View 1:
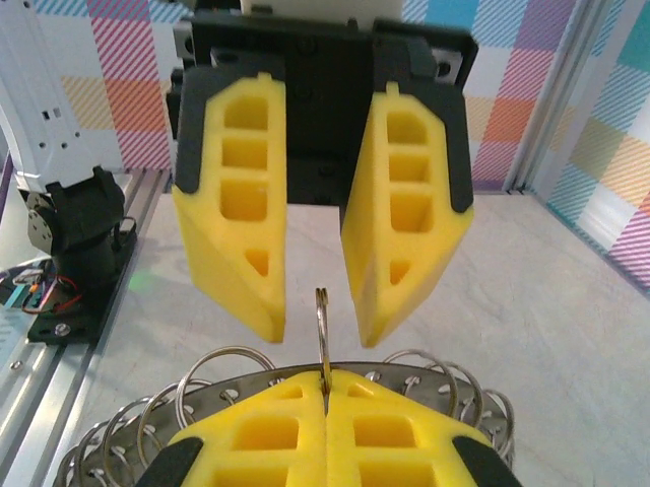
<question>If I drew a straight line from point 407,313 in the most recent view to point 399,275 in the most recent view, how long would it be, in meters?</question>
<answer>approximately 0.010 m</answer>
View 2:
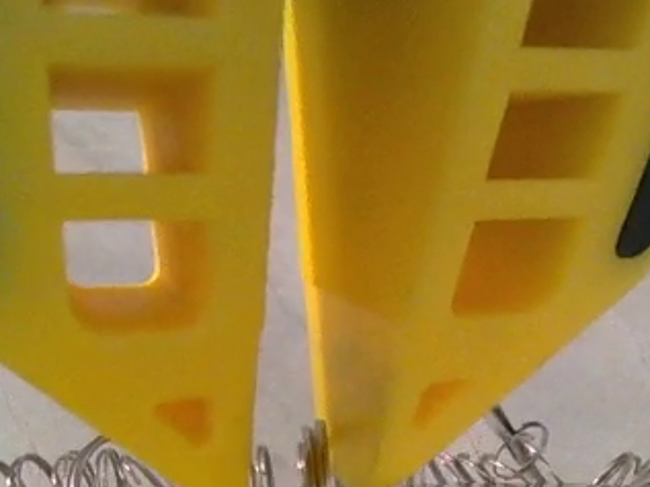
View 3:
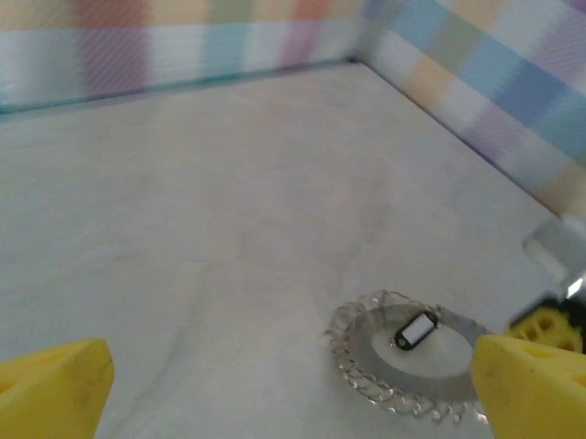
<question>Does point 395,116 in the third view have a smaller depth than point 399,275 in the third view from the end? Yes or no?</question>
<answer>no</answer>
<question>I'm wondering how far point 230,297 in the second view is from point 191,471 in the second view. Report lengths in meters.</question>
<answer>approximately 0.018 m</answer>
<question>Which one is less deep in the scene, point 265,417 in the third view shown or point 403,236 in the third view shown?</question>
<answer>point 265,417 in the third view shown</answer>
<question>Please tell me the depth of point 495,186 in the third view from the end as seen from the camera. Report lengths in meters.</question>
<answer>approximately 0.885 m</answer>
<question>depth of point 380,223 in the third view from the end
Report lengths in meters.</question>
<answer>approximately 0.096 m</answer>
